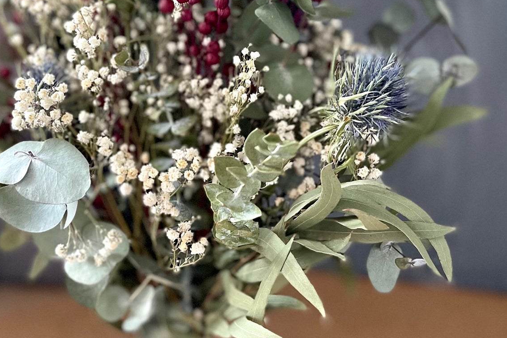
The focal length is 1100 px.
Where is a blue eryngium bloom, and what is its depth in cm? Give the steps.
Location: (365, 102)
Endpoints: (332, 158), (392, 54)
Size in the image = sqrt((392 - 332)^2 + (158 - 54)^2) = 120 px
Real size: about 5.8 cm
Depth = focal length * real size / size in the image = 1100 * 5.8 / 120 = 53.2 cm
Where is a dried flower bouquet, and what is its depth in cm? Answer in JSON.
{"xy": [189, 123], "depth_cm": 56.6}
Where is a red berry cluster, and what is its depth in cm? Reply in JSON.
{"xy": [204, 26], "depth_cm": 56.6}
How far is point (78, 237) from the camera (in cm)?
57.5
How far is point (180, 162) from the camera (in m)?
0.537
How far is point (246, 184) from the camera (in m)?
0.532
